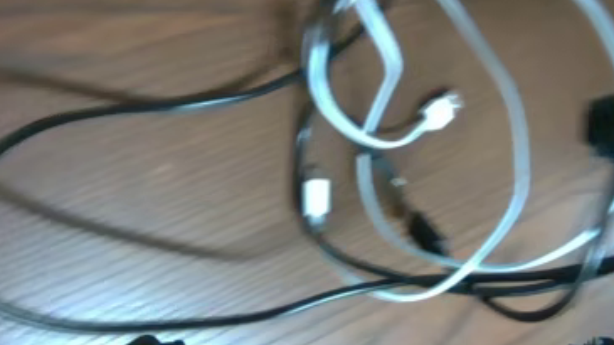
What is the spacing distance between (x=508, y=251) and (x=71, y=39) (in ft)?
0.882

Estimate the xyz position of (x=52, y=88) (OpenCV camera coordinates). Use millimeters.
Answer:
(-100, -33, 231)

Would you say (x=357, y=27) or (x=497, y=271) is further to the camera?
(x=497, y=271)

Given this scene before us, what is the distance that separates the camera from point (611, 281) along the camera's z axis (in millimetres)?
385

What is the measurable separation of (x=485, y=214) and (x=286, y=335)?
14.2cm

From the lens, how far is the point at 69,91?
9.19 inches

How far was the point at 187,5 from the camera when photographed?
250 mm

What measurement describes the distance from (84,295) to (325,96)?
140mm

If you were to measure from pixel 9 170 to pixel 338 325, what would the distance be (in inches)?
6.60

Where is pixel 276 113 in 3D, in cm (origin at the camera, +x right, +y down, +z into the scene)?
(-1.4, -2.9, 27.0)

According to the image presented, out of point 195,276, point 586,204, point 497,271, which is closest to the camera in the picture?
point 195,276

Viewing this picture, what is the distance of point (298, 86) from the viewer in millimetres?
274

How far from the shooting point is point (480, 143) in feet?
1.062

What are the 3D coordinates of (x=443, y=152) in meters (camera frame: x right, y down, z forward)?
(0.080, -0.012, 0.312)

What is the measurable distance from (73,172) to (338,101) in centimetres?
12.6

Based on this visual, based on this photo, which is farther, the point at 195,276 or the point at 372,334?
the point at 372,334

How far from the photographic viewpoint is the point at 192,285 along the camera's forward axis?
25.8 cm

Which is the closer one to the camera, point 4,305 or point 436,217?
point 4,305

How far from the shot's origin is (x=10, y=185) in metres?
0.227

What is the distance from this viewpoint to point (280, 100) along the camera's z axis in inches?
10.62

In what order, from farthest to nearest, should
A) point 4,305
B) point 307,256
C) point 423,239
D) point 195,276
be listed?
point 423,239, point 307,256, point 195,276, point 4,305

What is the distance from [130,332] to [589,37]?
1.105 ft

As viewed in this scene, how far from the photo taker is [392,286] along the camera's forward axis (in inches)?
11.92
